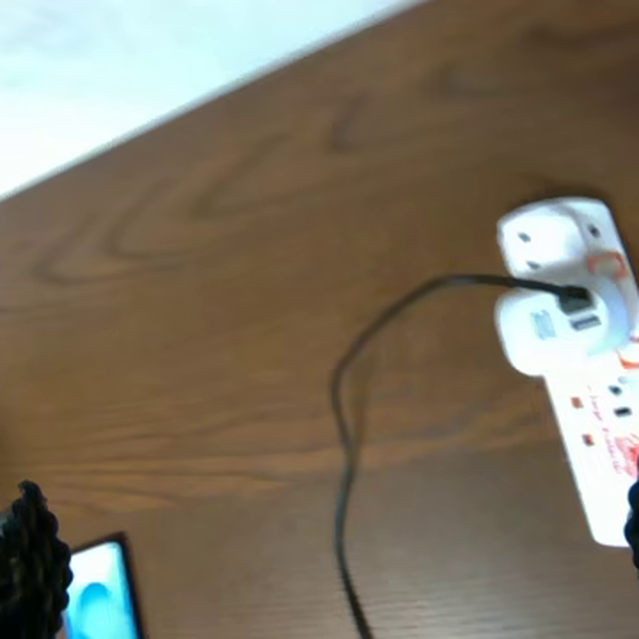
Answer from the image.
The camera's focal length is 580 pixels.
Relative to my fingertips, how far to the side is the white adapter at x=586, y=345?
To line the gripper up with the white adapter at x=586, y=345, it needs to move 5.5 inches to the right.
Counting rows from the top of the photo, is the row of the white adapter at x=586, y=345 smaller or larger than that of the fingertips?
The row number is smaller for the white adapter at x=586, y=345.
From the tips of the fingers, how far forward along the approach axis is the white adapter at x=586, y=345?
For the fingertips to be even with the white adapter at x=586, y=345, the arm must advance 8.1 inches.
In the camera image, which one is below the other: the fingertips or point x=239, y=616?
Point x=239, y=616 appears below the fingertips in the camera image.
